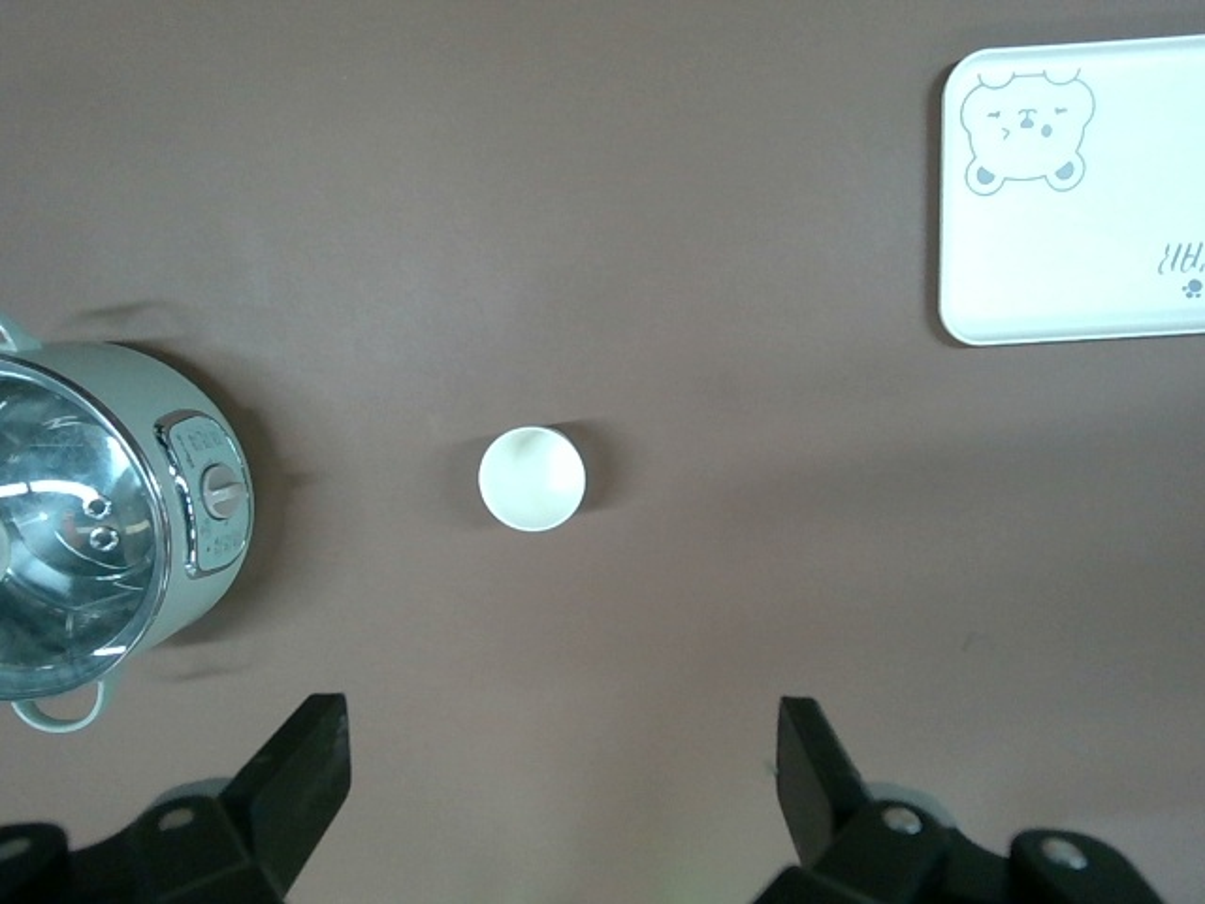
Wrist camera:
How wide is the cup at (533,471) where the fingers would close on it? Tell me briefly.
Around 0.081 m across.
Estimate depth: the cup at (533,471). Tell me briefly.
0.589 m or so.
